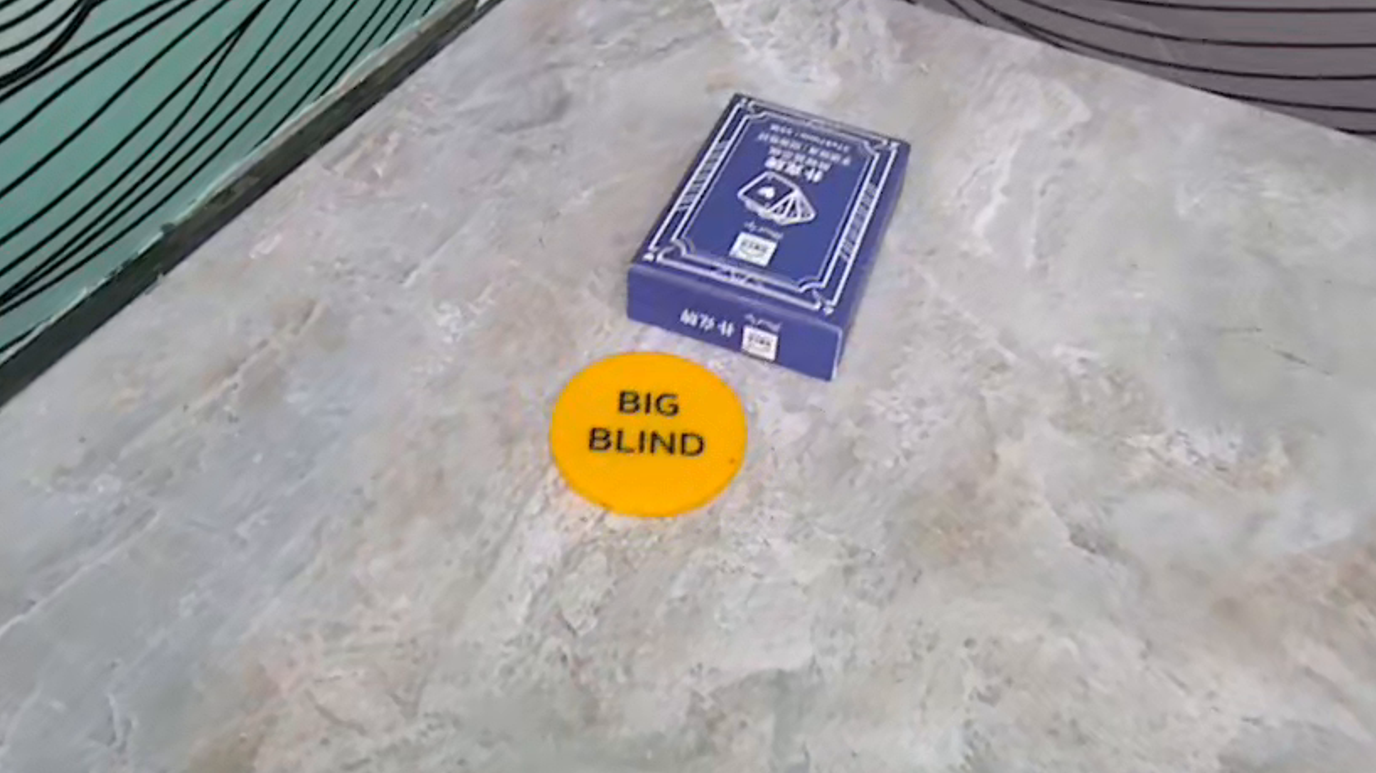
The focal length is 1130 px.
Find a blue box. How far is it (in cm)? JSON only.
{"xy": [752, 265], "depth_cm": 30.0}
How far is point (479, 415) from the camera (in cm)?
27.8
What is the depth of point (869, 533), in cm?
26.5
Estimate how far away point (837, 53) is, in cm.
42.4
